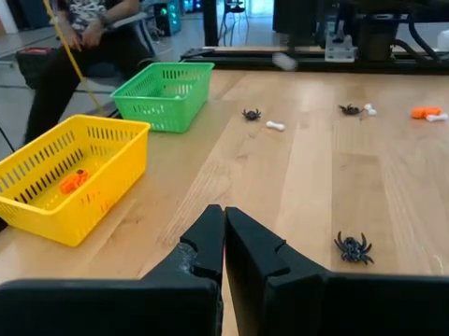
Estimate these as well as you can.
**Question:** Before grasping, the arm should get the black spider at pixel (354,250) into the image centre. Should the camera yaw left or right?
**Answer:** Right

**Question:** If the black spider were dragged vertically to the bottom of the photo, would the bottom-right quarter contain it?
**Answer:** Yes

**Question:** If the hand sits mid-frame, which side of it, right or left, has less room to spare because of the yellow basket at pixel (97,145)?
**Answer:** Left

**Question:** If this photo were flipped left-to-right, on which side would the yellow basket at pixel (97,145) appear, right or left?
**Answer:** Right

